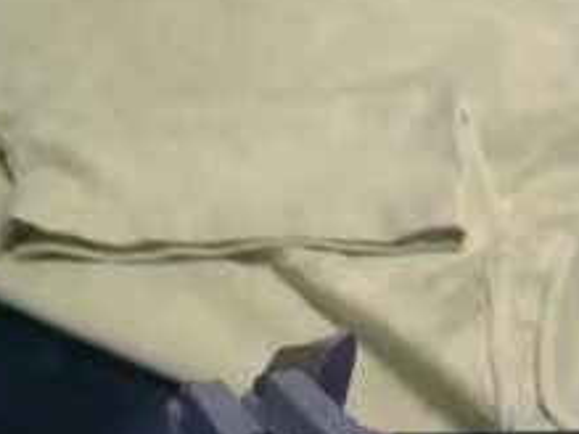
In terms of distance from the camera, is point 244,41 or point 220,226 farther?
point 244,41

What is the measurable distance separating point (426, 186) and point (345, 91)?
65 mm

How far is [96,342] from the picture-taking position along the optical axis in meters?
0.33

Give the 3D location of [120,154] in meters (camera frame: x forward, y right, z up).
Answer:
(0.378, -0.067, 0.026)

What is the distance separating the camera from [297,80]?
0.39m

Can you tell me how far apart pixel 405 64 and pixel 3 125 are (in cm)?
17.2

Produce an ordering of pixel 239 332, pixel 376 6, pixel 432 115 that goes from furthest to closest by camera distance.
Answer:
pixel 376 6
pixel 432 115
pixel 239 332

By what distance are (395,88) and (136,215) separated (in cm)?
11.8

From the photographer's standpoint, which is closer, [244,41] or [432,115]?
[432,115]

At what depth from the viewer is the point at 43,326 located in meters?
0.34

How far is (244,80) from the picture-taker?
15.51 inches

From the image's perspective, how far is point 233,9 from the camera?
0.42 metres

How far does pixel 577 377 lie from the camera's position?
28.5 cm

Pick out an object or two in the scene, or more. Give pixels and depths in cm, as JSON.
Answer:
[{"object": "shirt", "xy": [239, 43], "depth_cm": 40.9}]

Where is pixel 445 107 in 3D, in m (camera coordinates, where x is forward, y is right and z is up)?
(0.364, 0.066, 0.046)

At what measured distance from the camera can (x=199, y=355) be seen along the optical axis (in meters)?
0.32

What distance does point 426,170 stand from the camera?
346 mm
